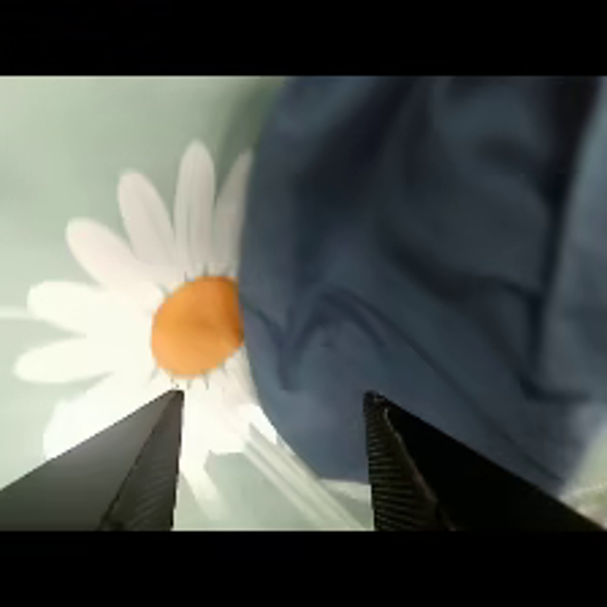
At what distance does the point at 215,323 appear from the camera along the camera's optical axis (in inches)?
8.80

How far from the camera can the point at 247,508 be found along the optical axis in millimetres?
274

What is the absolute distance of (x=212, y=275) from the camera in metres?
0.215

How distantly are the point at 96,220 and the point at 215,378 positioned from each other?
7.5cm

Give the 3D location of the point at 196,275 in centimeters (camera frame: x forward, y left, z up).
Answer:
(21.2, 2.8, 1.3)

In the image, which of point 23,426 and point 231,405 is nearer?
point 23,426

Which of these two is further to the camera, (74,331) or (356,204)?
(356,204)

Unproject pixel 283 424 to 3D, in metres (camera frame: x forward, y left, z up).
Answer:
(0.265, 0.000, -0.045)

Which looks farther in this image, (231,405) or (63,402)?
(231,405)

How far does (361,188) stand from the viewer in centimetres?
24.0

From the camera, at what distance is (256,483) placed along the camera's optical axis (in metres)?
0.271

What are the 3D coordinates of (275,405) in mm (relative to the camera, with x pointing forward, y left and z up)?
(258, 3, -36)

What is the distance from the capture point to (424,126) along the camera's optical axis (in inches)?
9.49

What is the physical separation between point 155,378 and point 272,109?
9.5 centimetres

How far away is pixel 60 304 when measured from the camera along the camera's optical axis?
7.38 inches

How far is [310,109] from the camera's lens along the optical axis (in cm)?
21.3

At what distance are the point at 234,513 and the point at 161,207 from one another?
0.454ft

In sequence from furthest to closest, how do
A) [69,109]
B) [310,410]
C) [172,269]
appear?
[310,410], [172,269], [69,109]

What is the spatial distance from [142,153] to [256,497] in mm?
155

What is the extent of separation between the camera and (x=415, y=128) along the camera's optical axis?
0.789 feet

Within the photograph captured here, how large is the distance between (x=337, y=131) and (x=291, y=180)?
0.024 meters

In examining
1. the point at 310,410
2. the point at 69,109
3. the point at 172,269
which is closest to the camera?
the point at 69,109
